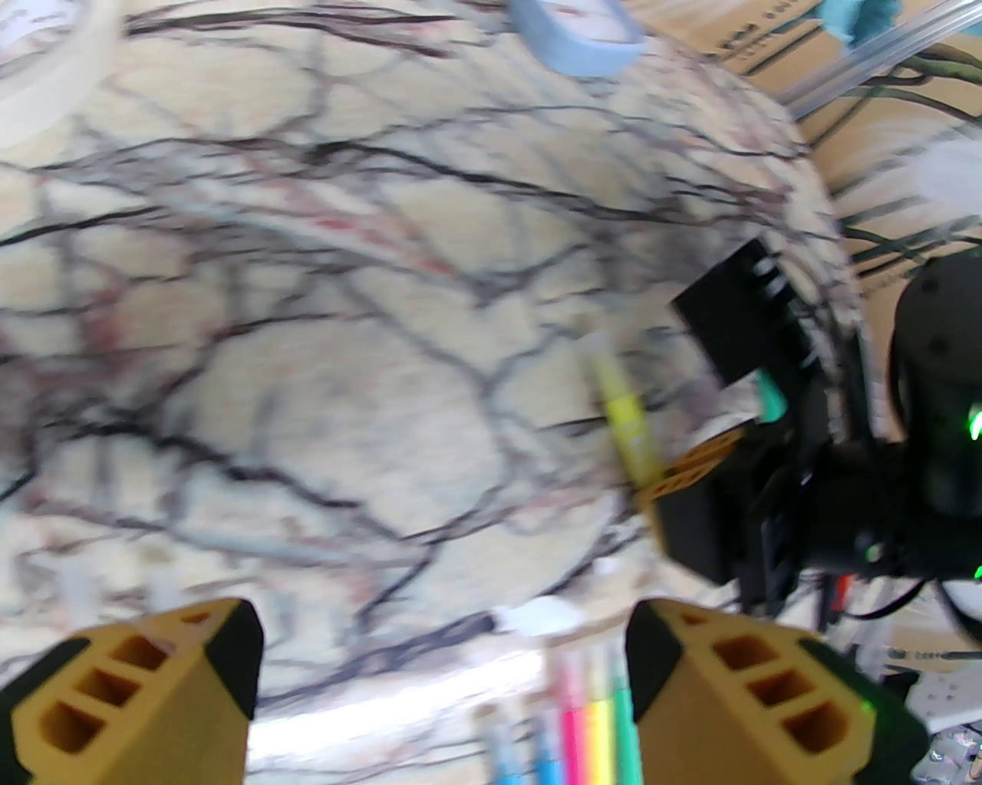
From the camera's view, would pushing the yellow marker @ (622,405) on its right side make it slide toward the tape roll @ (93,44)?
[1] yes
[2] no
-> [1]
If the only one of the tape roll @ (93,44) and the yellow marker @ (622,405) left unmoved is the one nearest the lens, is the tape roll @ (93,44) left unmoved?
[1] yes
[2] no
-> [1]
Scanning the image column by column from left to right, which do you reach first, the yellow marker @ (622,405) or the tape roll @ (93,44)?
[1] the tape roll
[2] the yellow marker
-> [1]
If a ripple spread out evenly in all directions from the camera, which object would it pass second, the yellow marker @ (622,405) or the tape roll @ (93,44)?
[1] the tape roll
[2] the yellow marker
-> [2]
